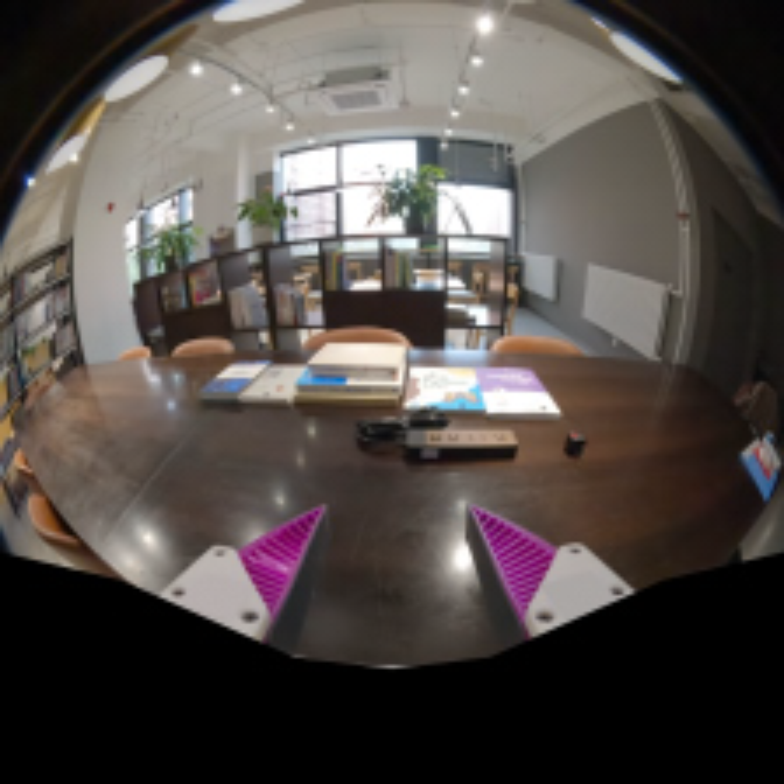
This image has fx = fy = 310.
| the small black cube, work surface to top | 37 mm. |
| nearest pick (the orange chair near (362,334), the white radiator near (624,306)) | The orange chair. |
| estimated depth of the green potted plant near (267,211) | 1816 mm. |
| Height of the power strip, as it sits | 31 mm. |
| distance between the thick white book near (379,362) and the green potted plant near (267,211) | 1844 mm. |
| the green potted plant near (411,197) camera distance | 1607 mm. |
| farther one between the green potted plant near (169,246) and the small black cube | The green potted plant. |
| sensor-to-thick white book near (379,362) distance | 764 mm. |
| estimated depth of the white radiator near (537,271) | 4496 mm. |
